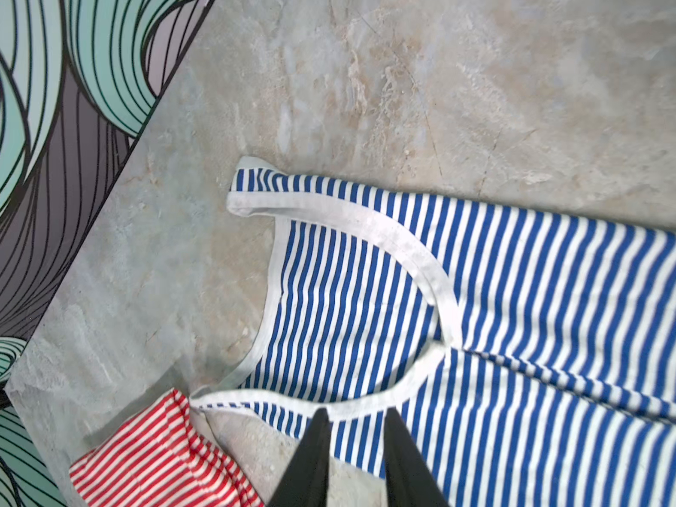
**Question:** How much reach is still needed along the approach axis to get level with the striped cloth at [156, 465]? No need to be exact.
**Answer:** 0.11 m.

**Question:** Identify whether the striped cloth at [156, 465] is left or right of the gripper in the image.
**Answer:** Left.

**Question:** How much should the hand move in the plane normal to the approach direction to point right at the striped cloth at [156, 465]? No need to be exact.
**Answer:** Left 0.20 m; down 0.22 m.

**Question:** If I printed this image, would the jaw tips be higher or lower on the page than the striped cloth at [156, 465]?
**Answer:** Higher.

